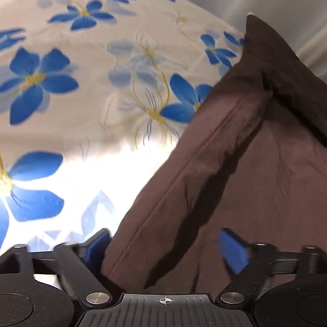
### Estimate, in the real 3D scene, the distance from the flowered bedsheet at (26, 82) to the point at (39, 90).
2.2 centimeters.

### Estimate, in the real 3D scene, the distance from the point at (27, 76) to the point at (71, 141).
10.4 centimeters.

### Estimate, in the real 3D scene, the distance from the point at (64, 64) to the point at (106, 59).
5.0 centimeters.

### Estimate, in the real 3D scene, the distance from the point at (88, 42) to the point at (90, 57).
3.5 centimeters.

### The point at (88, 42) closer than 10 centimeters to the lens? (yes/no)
No.

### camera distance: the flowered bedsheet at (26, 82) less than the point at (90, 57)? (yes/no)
Yes.

